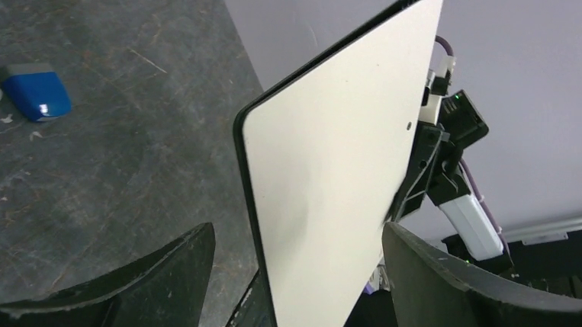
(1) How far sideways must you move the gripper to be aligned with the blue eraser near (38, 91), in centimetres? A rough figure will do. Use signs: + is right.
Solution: -25
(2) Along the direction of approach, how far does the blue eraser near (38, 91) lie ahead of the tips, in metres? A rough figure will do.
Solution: 0.19
